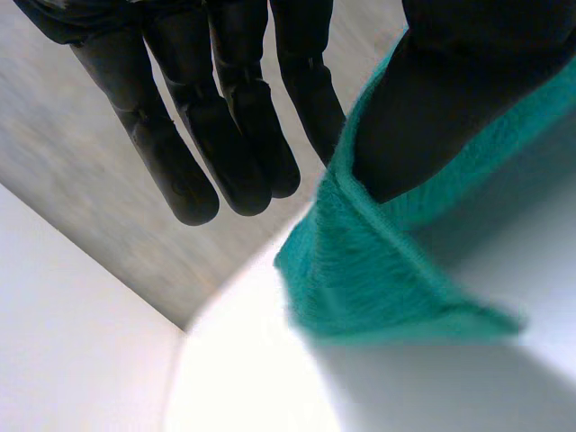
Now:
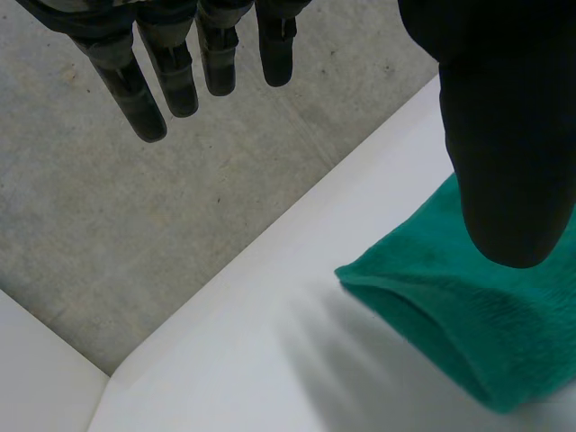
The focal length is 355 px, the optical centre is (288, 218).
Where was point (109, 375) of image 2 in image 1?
[181, 328]
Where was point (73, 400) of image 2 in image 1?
[154, 351]
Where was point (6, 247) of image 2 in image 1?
[76, 200]
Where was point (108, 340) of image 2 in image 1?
[178, 294]
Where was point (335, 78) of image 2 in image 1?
out of view
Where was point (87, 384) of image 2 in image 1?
[164, 336]
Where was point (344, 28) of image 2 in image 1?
out of view
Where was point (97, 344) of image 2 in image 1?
[168, 298]
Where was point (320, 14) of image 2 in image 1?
out of view
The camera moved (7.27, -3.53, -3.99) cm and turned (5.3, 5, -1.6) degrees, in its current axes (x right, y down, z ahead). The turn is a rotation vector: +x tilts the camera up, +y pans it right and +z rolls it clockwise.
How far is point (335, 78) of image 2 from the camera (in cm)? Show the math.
Same point in image 1: out of view, so can't triangulate
Estimated depth ≈ 67.3 cm
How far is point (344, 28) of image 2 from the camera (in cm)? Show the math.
Same point in image 1: out of view, so can't triangulate
Estimated depth ≈ 66.5 cm
